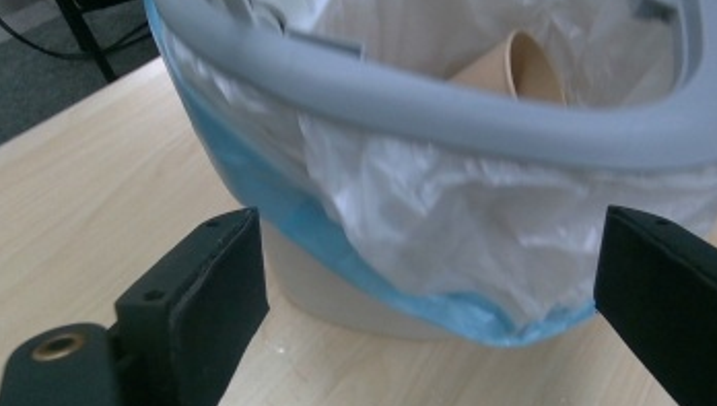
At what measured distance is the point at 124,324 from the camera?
66mm

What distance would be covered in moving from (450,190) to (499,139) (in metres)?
0.019

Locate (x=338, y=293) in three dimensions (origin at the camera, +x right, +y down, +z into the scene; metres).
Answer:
(-0.012, 0.059, 0.291)

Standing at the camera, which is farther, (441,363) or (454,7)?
(441,363)

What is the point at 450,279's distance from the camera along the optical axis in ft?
0.522

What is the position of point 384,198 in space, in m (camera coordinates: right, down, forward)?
(0.007, -0.001, 0.122)

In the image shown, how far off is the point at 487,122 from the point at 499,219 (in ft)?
0.127

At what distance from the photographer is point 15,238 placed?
34.9 cm

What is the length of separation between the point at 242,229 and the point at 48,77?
1.482 metres

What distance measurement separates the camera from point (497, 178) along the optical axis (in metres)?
0.114

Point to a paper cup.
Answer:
[511,66]

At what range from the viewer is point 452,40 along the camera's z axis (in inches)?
11.39

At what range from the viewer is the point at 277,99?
11.5 cm

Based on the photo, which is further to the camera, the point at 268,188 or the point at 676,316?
the point at 268,188

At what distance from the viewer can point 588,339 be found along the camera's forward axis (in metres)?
0.333

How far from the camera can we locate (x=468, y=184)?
11.7 cm

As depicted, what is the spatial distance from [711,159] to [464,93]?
70mm

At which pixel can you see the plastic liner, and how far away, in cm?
(415, 225), 12.6 cm

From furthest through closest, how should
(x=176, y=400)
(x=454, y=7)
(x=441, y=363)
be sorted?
1. (x=441, y=363)
2. (x=454, y=7)
3. (x=176, y=400)
